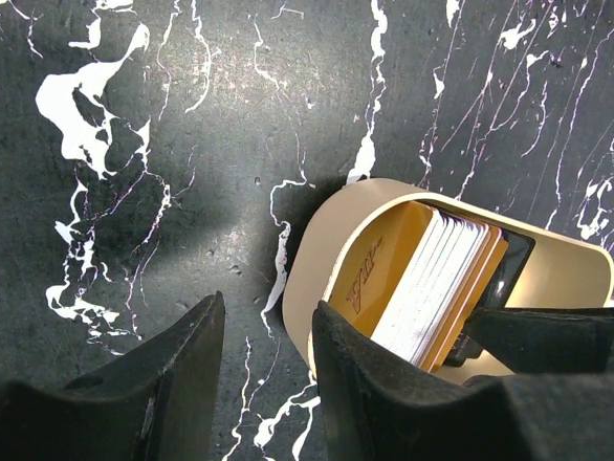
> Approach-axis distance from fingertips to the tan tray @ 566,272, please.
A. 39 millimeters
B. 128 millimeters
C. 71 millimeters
C
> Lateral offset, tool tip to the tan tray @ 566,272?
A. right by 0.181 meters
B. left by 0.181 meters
A
